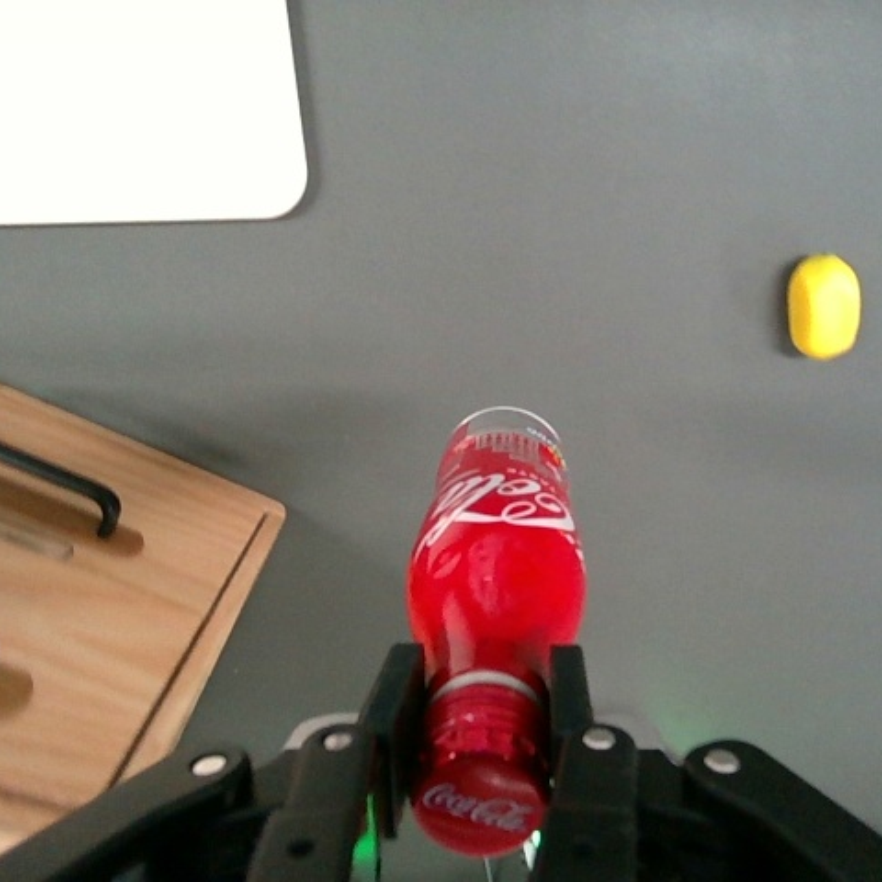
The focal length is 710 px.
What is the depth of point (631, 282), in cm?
55.9
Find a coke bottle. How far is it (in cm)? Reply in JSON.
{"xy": [495, 559], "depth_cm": 17.9}
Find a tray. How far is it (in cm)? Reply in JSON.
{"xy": [127, 109], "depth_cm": 48.2}
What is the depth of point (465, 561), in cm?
17.9
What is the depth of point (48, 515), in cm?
45.7
